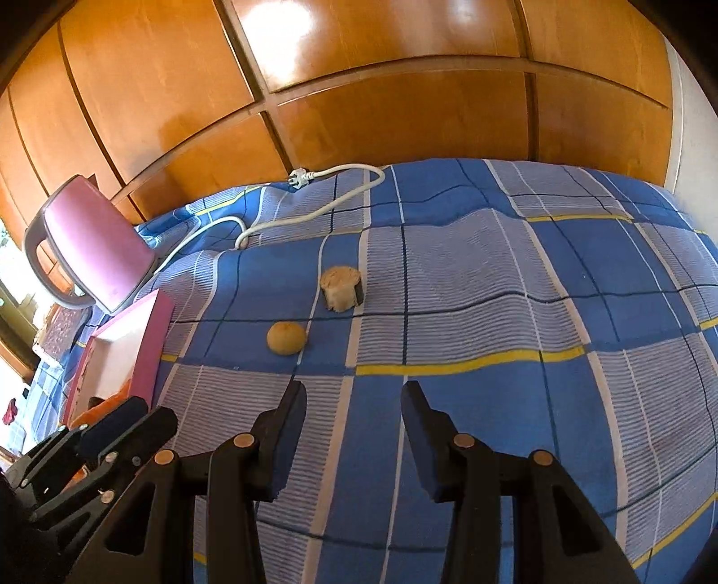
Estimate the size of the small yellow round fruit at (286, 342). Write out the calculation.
Real size ≈ 2.5 cm
Endpoints: (286, 321), (286, 355)
Apparent size = 355 - 321 = 34 px
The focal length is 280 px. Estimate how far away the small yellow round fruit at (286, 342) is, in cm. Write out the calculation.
Depth = focal length × real size / apparent size = 280 × 2.5 / 34 = 20.6 cm
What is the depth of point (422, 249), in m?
0.235
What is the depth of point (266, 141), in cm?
35.7
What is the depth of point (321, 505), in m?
0.127
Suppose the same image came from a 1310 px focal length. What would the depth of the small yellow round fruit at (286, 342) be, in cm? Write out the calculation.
Depth = focal length × real size / apparent size = 1310 × 2.5 / 34 = 96.3 cm
